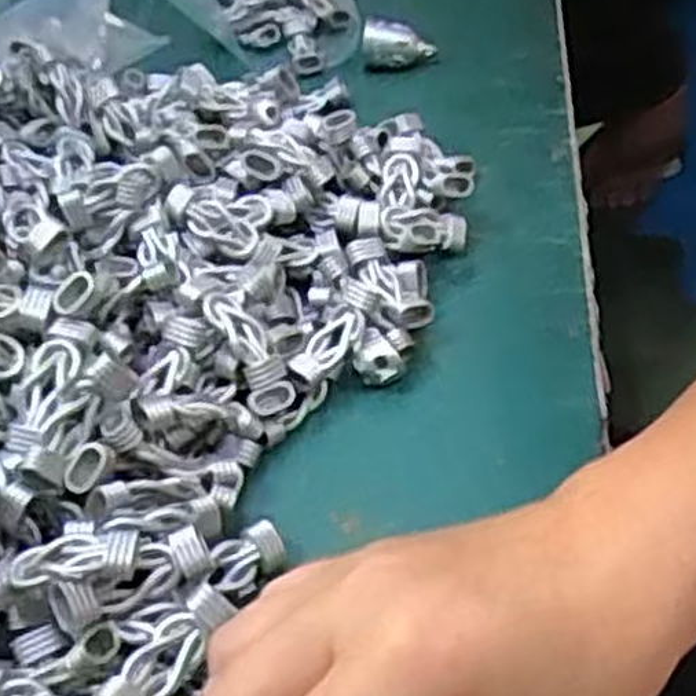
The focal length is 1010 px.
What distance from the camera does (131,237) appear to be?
0.383 metres

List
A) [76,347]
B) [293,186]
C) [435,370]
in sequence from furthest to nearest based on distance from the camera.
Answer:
[293,186], [435,370], [76,347]

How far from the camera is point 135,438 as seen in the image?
1.038ft

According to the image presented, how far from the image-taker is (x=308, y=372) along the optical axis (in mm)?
361

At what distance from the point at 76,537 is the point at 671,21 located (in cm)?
98.8

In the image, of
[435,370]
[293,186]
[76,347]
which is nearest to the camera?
[76,347]

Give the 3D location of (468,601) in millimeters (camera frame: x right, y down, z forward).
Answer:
(27, 56, 219)

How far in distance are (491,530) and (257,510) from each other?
0.369ft

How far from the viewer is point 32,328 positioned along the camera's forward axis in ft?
1.097

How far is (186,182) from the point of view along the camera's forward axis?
398mm

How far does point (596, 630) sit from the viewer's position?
0.730 ft

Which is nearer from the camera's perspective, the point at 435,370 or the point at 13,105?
the point at 435,370

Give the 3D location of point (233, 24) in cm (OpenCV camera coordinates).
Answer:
(-6.2, -17.9, 57.1)

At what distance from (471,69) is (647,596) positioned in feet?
1.145

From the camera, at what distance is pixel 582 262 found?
1.335ft

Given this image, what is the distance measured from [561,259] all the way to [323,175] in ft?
0.340

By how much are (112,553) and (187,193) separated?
0.504ft

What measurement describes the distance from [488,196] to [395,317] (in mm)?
101

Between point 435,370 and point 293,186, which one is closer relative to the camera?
point 435,370

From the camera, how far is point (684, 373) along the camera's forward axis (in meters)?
1.346

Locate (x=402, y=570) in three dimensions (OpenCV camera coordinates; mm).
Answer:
(13, 51, 228)

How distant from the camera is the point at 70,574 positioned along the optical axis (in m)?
0.286
